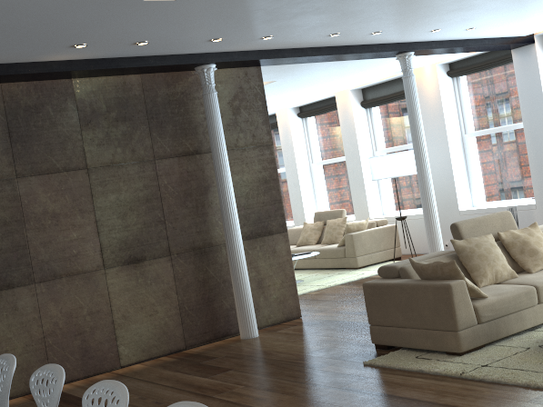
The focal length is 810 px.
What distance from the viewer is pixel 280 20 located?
7.26 m

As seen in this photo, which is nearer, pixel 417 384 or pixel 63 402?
pixel 417 384

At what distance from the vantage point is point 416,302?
21.5 feet

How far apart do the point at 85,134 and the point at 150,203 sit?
97 centimetres

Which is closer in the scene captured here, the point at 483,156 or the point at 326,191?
the point at 483,156

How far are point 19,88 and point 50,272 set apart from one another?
1771mm

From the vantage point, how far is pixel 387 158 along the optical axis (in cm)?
1230

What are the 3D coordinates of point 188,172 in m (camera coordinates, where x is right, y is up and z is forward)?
(-0.88, 0.33, 8.50)

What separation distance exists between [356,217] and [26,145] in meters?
8.30

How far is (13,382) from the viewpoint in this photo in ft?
23.8

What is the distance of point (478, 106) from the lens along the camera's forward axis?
12751 millimetres

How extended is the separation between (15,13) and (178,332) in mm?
3975

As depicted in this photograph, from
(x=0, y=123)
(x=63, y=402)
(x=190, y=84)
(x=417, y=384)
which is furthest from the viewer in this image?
(x=190, y=84)

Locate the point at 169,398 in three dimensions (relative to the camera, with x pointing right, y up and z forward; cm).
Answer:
(-81, -156, 640)

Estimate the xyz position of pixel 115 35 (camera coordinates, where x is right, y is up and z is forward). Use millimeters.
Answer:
(-1302, 1404, 6692)

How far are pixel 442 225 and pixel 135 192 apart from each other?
6.57 metres

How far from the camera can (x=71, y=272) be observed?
302 inches

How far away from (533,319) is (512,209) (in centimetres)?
455

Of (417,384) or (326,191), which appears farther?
(326,191)

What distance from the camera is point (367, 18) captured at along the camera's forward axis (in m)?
7.92

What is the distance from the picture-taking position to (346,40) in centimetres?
900

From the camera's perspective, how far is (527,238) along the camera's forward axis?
7.56 metres

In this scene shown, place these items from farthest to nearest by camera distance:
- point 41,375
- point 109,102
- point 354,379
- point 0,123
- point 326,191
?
point 326,191
point 109,102
point 0,123
point 354,379
point 41,375
